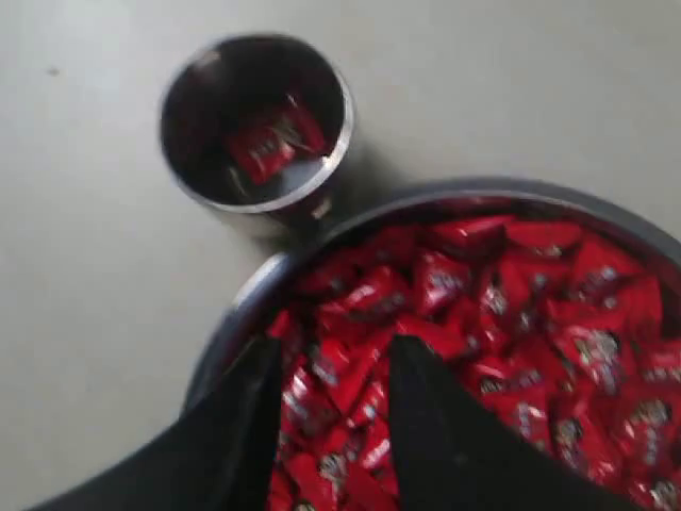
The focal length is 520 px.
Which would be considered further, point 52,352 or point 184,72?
point 52,352

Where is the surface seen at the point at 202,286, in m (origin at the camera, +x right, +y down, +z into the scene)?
(-0.065, 0.025, 0.249)

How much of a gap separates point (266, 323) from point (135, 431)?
0.086 m

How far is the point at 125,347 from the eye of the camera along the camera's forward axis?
24.8 centimetres

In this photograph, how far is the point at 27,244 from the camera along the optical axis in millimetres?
257

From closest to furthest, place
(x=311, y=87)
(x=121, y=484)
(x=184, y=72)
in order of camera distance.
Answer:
(x=121, y=484) → (x=184, y=72) → (x=311, y=87)

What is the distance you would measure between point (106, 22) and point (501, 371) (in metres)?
0.253

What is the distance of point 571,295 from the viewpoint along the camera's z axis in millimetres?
224

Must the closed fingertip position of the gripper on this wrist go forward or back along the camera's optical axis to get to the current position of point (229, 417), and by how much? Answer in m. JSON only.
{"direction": "back", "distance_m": 0.039}

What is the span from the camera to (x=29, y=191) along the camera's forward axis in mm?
260

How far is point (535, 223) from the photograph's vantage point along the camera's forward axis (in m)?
0.215

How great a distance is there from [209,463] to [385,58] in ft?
0.743

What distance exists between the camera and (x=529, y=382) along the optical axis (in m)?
0.217

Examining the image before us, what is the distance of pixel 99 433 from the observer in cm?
24.4

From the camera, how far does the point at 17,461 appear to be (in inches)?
9.67

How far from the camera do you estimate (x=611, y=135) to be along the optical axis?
248 millimetres

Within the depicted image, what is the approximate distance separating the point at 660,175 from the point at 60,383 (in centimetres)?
29.5

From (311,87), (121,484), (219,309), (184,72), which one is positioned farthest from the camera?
(219,309)

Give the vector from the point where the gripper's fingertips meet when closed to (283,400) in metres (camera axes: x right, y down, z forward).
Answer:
(-0.023, 0.039, 0.101)

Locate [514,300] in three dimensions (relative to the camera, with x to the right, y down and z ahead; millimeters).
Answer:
(70, 27, 209)

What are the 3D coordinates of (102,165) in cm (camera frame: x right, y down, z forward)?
(-11.6, -3.3, 25.9)

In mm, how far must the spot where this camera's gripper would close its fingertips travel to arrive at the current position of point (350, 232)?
98

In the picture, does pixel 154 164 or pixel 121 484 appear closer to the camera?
pixel 121 484

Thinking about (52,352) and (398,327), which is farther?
(52,352)

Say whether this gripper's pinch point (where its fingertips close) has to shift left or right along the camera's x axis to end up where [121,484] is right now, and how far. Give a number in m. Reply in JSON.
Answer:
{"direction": "left", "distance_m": 0.025}

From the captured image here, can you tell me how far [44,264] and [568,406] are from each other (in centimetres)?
24.4
